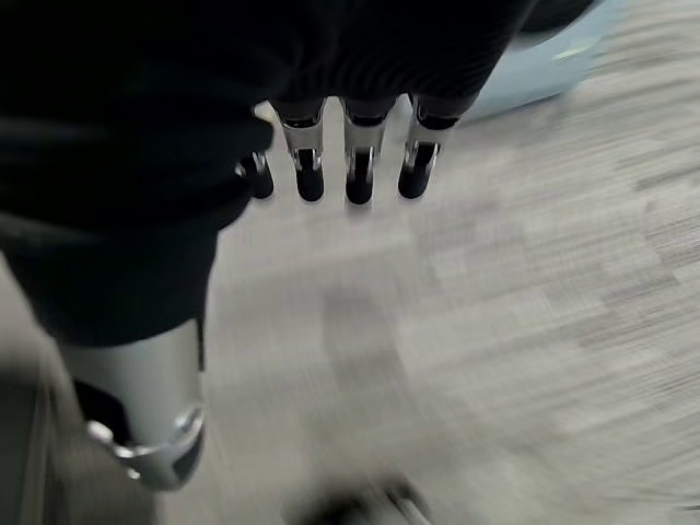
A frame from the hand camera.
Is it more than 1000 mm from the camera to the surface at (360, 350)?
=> No
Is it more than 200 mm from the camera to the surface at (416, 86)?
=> No
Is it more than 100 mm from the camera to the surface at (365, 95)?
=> No
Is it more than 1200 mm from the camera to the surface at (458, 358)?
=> No
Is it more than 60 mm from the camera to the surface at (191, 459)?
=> Yes
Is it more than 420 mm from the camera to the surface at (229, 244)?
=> Yes
